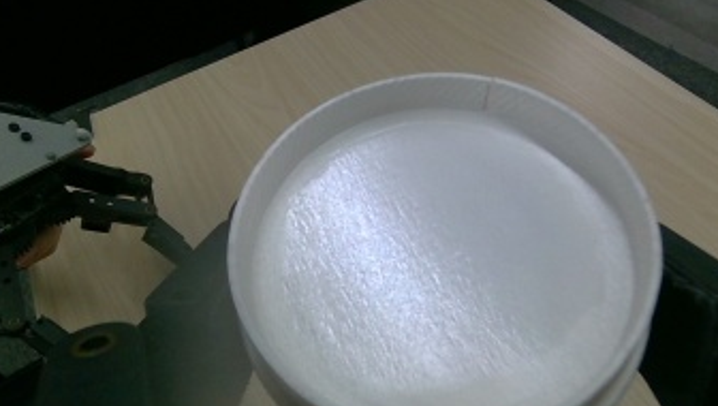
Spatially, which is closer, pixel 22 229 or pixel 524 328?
pixel 524 328

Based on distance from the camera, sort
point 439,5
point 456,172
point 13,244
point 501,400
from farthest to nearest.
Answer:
point 439,5 → point 13,244 → point 456,172 → point 501,400

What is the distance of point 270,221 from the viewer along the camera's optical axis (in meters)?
0.08

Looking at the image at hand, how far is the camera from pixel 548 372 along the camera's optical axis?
6.1 centimetres

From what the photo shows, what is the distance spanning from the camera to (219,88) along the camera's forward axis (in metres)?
0.51

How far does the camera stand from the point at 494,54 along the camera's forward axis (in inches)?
19.66

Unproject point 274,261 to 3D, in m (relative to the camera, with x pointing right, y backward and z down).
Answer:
(-0.013, -0.075, 0.009)

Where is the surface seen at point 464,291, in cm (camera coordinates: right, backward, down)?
(1.6, -6.9, 1.3)

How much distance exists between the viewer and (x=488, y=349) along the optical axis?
6.4 centimetres

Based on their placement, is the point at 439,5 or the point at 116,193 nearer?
the point at 116,193

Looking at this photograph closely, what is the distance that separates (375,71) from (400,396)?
0.47m

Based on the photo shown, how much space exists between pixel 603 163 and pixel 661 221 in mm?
352

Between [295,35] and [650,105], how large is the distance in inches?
15.56

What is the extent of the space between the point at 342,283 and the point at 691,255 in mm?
57

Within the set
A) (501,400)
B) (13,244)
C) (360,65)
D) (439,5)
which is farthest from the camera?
(439,5)

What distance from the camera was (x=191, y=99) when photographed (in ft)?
1.67

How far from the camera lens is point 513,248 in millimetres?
73

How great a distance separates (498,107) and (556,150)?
1.3cm

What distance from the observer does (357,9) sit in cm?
57.3

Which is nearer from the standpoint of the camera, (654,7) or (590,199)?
(590,199)

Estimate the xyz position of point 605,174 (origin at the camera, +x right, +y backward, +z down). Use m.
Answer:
(0.042, -0.075, -0.005)

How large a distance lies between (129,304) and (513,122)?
0.37 meters

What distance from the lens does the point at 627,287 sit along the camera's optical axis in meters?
0.07
